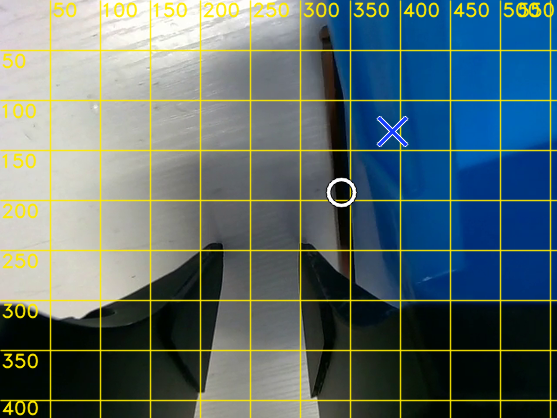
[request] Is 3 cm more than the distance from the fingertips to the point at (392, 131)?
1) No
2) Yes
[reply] 1
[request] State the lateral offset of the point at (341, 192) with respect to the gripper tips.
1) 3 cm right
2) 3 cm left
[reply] 1
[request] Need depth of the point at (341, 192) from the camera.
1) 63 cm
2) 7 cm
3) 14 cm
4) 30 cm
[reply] 3
